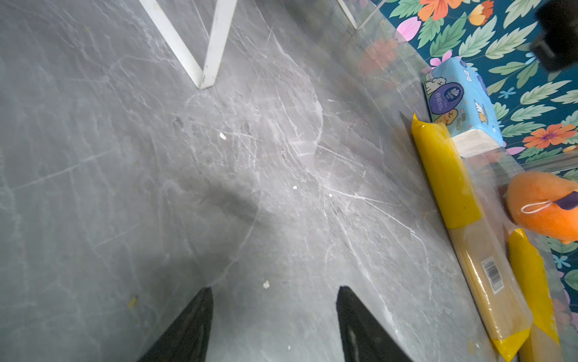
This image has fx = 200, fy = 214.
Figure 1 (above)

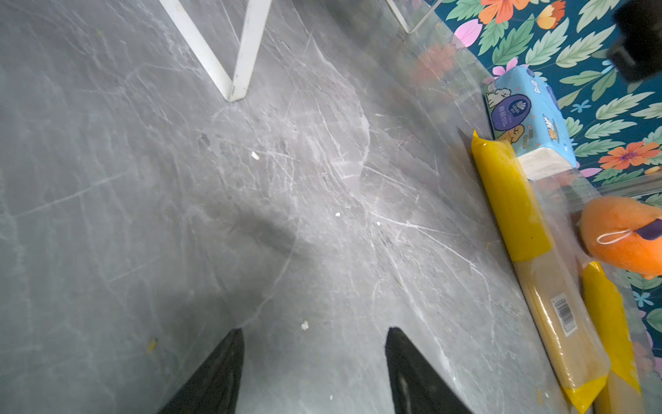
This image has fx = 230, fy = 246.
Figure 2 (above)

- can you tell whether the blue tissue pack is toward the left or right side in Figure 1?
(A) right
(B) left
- A
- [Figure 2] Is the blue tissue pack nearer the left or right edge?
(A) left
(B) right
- B
